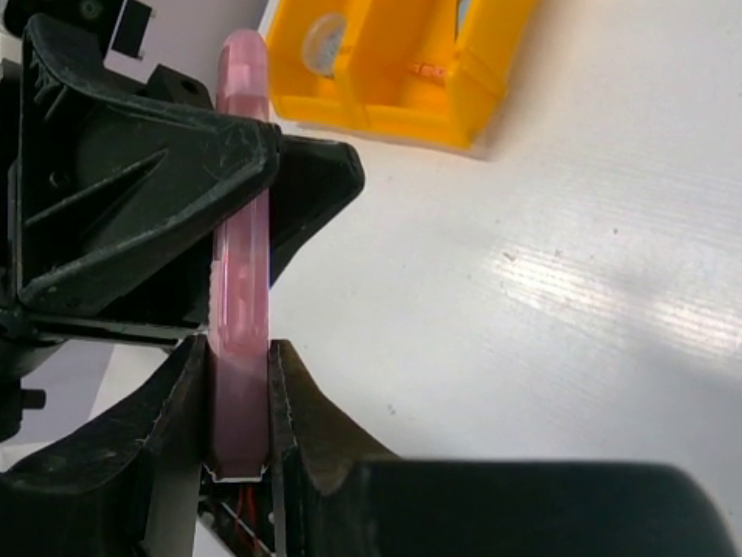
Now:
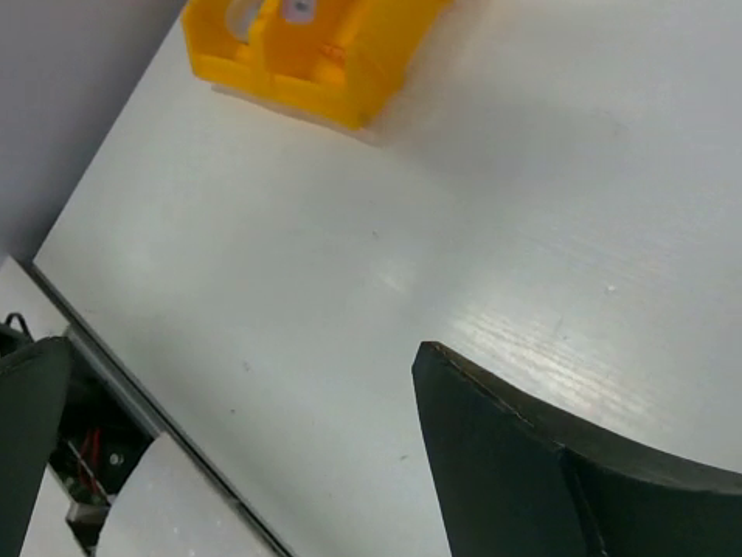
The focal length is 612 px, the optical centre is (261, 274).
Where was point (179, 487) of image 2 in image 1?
hidden
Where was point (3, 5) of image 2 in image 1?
hidden
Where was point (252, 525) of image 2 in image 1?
out of view
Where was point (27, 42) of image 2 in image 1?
hidden
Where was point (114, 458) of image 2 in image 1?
[271, 515]
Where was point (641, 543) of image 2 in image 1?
on the gripper
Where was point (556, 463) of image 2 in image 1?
on the gripper
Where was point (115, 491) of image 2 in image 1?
[279, 547]
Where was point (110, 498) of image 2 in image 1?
[276, 555]
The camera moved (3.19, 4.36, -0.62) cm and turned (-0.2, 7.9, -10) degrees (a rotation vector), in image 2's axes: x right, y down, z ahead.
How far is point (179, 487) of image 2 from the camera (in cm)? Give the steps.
Same point in image 1: hidden, so can't triangulate
Depth ~ 53.0 cm
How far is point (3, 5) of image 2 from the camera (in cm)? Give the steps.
Same point in image 1: hidden, so can't triangulate
Depth ~ 68.2 cm
